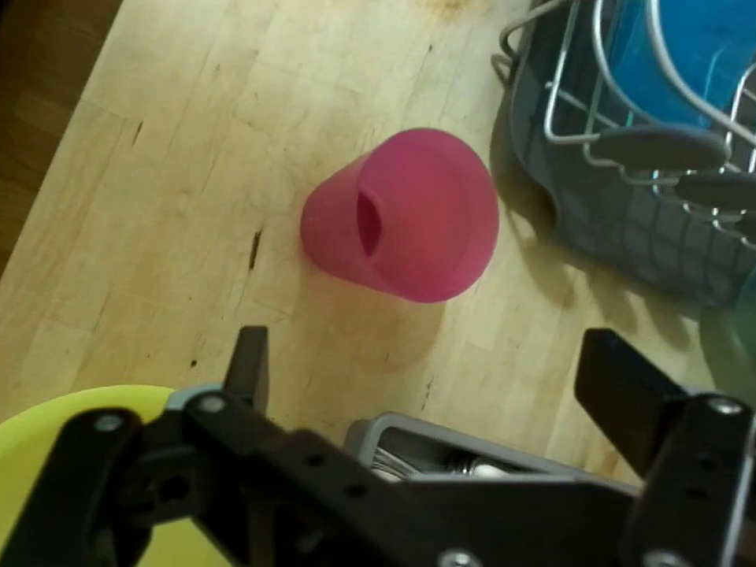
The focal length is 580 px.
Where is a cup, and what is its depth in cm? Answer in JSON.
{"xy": [400, 216], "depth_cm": 32.7}
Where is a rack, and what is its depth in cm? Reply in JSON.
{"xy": [660, 150], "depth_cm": 26.3}
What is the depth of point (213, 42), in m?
0.30
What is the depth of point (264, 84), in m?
0.31
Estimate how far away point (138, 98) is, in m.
0.28
